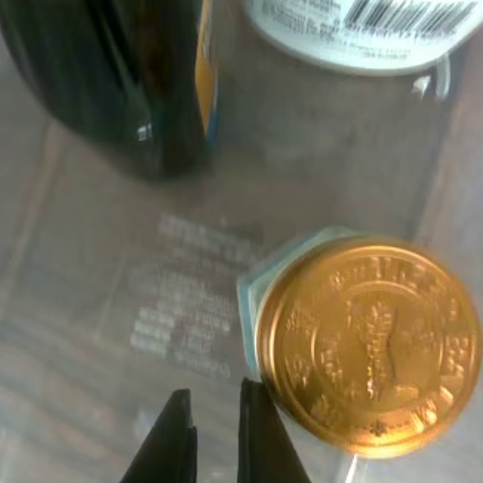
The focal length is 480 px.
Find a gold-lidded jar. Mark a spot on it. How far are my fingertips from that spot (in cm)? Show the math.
Where the fingertips would meet: pixel (196, 416), depth ≈ 9.5 cm
Gold-lidded jar: pixel (368, 338), depth ≈ 9.3 cm
Ahead = object depth - fingertip depth = 9.3 - 9.5 = -0.2 cm
Right of the fingertips ≈ 3.3 cm
Down from the fingertips ≈ -1.6 cm
Distance = √(ahead² + right² + down²) = √((-0.2)² + 3.3² + (-1.6)²) = 3.7 cm
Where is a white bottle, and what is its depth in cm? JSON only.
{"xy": [365, 24], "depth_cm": 11.4}
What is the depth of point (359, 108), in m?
0.147
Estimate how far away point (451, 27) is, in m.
0.114
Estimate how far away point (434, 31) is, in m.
0.115
